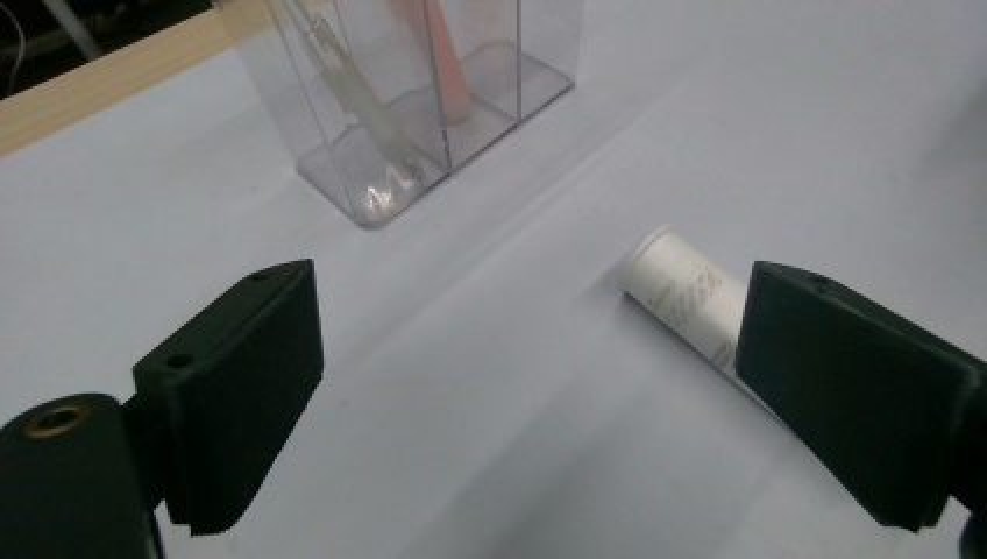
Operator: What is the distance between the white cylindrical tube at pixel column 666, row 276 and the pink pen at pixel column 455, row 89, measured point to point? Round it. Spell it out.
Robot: Ten centimetres
